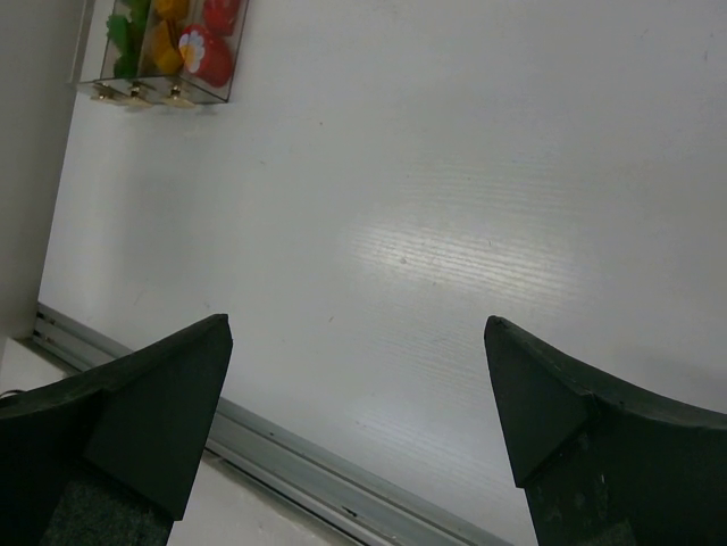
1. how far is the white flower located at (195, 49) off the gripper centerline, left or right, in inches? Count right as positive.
-7.2
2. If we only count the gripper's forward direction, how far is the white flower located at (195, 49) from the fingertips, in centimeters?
39.3
